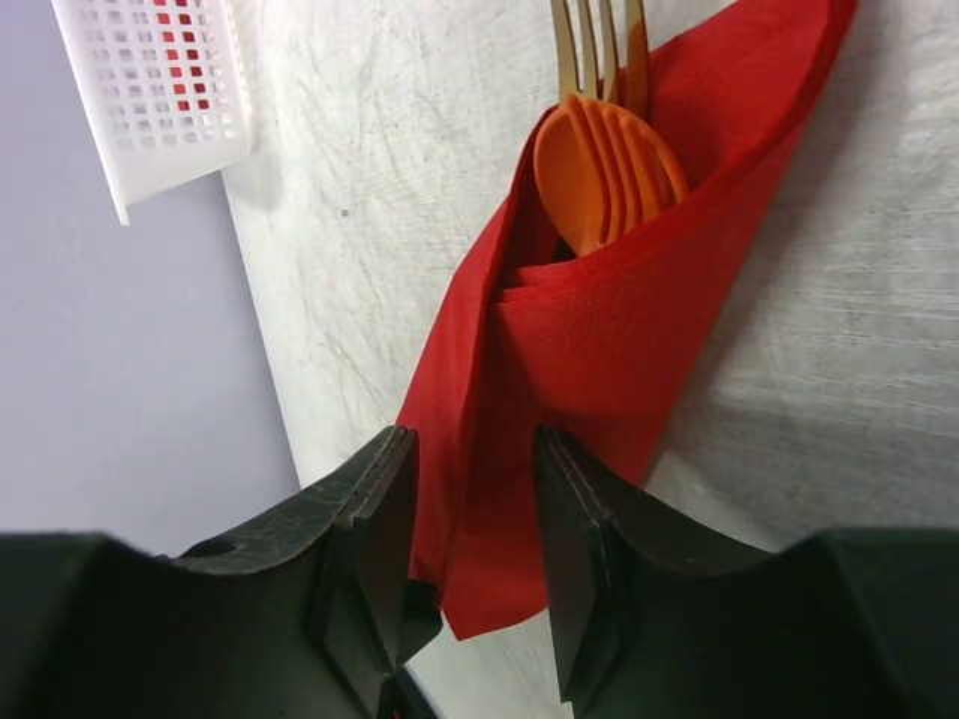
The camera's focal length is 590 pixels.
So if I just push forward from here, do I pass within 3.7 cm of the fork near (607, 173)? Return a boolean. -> False
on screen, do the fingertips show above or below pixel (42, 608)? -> Above.
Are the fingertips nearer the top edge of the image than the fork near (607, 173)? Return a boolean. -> False.
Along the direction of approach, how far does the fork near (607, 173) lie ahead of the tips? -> 2.3 cm.
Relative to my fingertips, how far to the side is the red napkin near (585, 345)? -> 2.6 cm to the right.
